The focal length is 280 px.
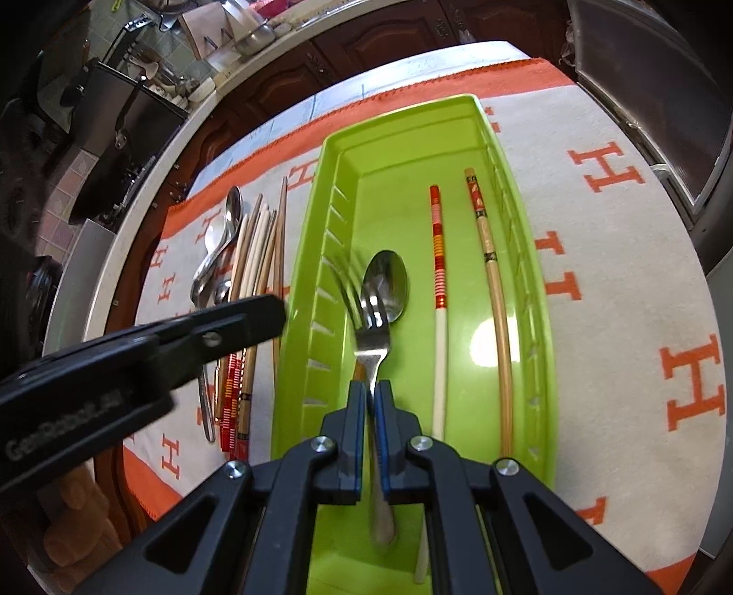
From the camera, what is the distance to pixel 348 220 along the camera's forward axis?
190mm

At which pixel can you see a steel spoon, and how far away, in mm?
(390, 279), 155 mm

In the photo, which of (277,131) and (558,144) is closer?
(558,144)

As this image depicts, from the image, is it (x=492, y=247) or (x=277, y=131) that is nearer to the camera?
(x=492, y=247)

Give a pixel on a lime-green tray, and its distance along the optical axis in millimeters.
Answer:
(398,151), 187 millimeters

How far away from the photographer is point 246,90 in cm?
59.9

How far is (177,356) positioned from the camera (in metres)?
0.079

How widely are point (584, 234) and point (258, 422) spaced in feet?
0.804

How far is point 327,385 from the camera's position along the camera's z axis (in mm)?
149

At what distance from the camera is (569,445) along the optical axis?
0.096 metres

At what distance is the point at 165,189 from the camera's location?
477 mm

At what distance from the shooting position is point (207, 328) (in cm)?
9.3

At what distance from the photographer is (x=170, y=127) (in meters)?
0.578

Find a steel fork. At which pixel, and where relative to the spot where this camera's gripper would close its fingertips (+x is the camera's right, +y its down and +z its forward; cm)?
(371, 338), offset (0.1, -2.5, 0.9)

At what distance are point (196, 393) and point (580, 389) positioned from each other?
0.294 meters

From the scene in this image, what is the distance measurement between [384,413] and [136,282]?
0.585m

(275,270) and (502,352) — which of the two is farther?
(275,270)

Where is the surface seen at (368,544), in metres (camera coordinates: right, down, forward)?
(0.000, 0.128, 0.117)

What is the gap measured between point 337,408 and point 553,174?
20.5 centimetres

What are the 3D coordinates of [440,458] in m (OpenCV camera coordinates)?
(0.021, 0.041, 0.071)
